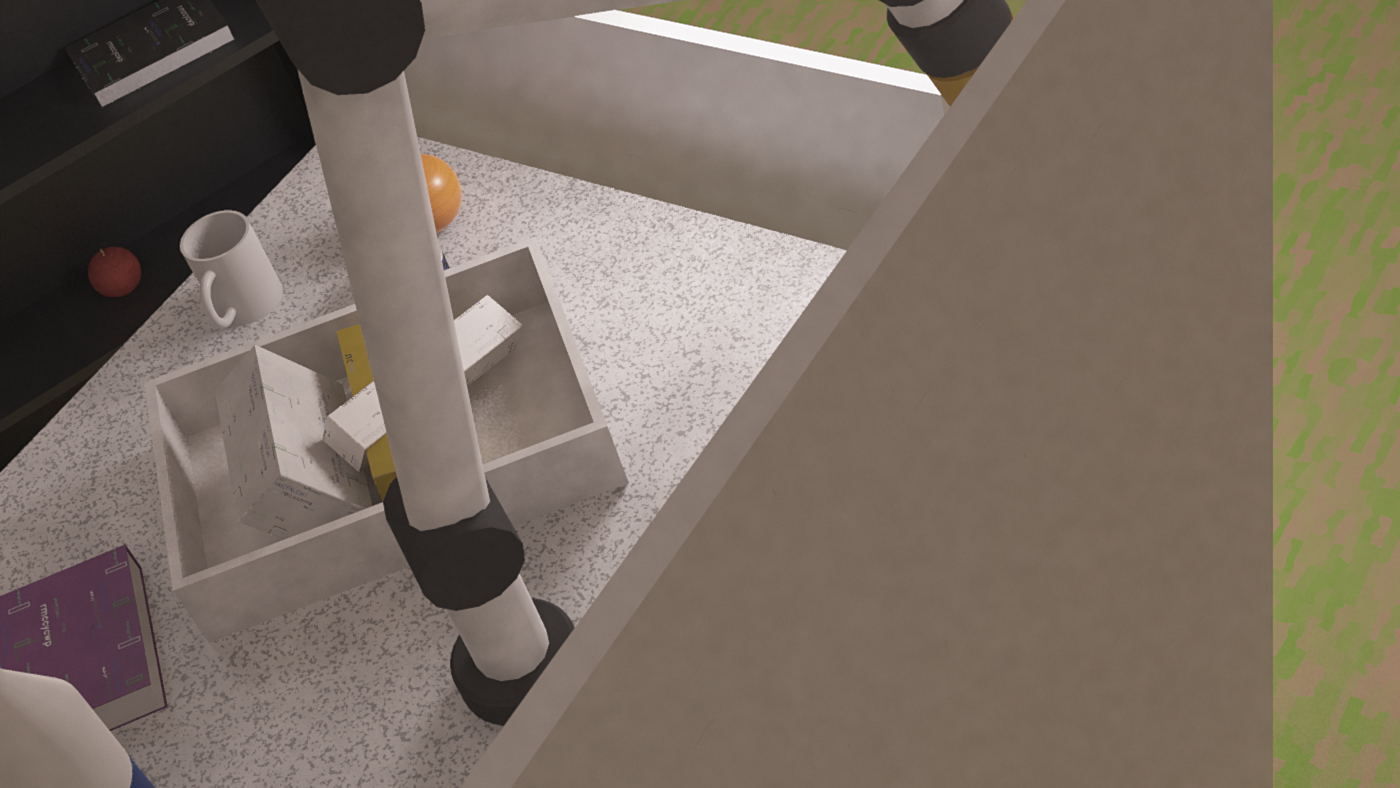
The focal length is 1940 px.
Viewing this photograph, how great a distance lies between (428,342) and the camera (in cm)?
125.7

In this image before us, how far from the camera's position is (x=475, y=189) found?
1.972m

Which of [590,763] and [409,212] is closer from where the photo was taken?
[590,763]

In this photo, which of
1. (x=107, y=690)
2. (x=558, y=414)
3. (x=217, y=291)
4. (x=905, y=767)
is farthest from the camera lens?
(x=217, y=291)

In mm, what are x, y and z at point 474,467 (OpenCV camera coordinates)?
(-157, 51, 1354)

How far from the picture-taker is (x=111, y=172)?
2650 millimetres

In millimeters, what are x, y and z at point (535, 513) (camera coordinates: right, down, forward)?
(-140, 102, 1652)

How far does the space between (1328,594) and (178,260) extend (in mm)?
1569

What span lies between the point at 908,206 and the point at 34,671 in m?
0.985

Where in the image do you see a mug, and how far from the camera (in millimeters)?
(230,269), 1857 millimeters

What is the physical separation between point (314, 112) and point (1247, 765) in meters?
1.258

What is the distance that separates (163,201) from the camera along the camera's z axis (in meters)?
2.722

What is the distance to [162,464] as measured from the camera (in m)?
1.691

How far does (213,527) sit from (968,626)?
814mm

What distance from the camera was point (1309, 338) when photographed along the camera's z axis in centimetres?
255.9

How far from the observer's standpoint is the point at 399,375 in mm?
1270

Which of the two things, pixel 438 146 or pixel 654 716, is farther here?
pixel 438 146

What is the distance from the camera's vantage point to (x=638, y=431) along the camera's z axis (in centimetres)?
169.9
